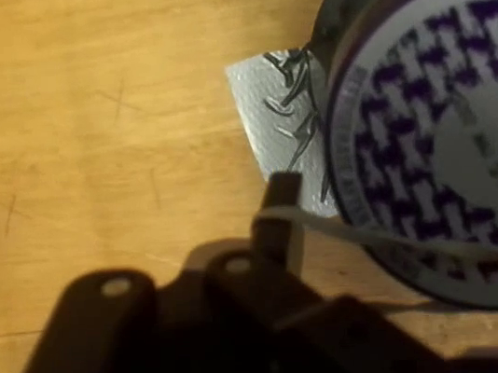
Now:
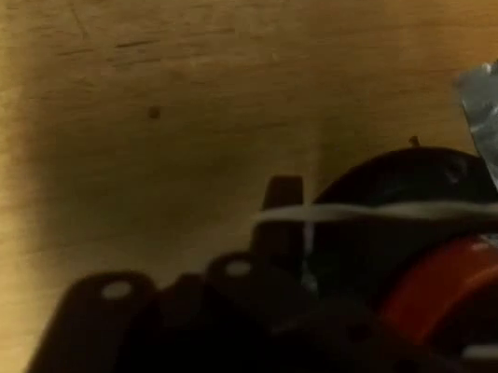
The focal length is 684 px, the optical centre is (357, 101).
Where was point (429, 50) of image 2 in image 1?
out of view
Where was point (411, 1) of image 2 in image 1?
out of view
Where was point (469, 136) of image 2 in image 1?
out of view
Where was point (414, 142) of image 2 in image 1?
out of view
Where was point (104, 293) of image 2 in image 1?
on the gripper
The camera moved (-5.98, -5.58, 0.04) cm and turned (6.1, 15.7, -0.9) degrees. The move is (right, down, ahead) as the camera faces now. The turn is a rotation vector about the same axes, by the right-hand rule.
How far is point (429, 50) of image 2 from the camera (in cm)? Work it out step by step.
Same point in image 1: out of view, so can't triangulate
Depth ≈ 24.8 cm
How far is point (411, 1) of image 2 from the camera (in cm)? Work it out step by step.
Same point in image 1: out of view, so can't triangulate
Depth ≈ 24.5 cm
